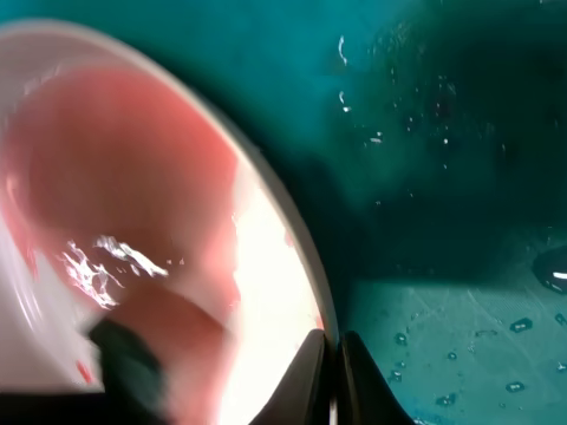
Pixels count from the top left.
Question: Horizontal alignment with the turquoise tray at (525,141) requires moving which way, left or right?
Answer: right

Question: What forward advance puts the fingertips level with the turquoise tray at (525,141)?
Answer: 1.0 centimetres

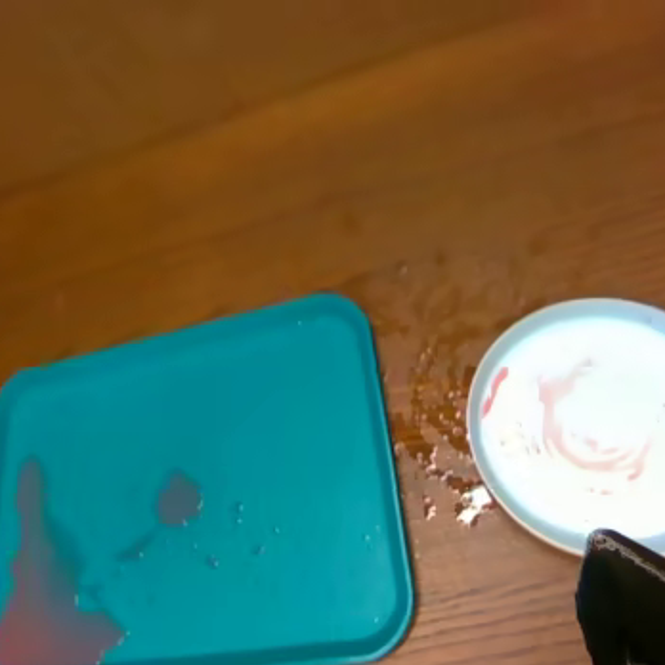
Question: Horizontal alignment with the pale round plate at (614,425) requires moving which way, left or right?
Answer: right

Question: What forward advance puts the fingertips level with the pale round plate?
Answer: 30.7 centimetres

